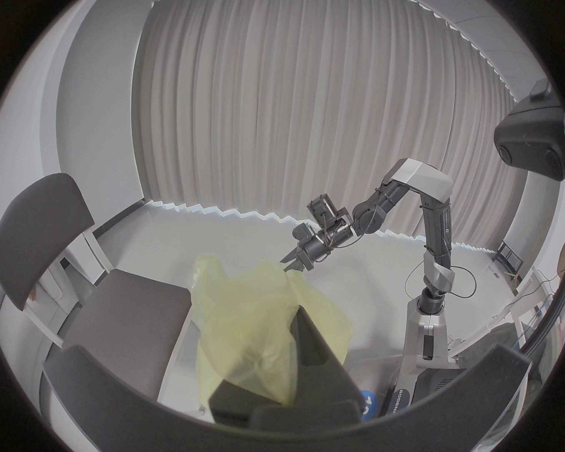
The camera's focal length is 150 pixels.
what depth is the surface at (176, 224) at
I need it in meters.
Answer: 1.337 meters
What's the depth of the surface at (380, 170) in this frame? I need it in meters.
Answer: 1.189 meters
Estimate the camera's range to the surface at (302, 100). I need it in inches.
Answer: 39.6 inches
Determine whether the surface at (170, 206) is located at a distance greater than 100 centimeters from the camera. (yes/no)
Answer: yes
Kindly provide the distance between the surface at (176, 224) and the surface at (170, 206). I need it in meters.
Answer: 0.510 meters
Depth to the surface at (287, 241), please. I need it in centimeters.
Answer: 129.9 centimeters
